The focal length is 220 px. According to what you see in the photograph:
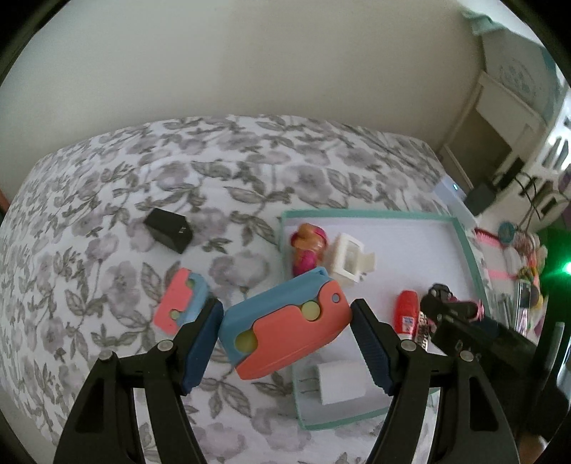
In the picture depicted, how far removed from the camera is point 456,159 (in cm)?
42.9

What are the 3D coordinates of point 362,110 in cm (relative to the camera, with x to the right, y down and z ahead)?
(17.8, -31.1, 41.3)

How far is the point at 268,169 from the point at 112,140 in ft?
1.35

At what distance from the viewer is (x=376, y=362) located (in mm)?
76

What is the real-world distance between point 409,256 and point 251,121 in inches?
14.49

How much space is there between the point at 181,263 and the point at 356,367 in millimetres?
215

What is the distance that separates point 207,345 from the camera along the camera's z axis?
8.8 cm

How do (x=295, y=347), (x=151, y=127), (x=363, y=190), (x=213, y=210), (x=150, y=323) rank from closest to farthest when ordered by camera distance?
(x=295, y=347) → (x=150, y=323) → (x=213, y=210) → (x=363, y=190) → (x=151, y=127)

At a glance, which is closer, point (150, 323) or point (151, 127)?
point (150, 323)

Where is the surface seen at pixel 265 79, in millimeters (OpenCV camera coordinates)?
(-40, -344, 358)

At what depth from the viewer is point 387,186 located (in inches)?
12.40

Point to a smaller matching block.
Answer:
[180,302]

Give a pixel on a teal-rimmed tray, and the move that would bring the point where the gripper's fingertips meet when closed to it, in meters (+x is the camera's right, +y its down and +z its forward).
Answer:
(357, 214), offset (0.089, -0.073, 0.129)

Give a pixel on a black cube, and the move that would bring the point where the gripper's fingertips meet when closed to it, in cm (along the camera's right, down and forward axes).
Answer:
[167, 236], offset (-12.3, -4.5, 7.8)

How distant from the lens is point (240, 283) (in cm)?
23.0

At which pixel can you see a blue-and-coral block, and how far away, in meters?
(285, 328), 0.102 meters

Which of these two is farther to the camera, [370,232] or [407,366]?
[370,232]

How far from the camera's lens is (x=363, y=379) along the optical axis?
16.4cm

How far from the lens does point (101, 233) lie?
0.786ft

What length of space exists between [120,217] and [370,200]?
37.3 cm

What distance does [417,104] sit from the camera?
37.8 centimetres
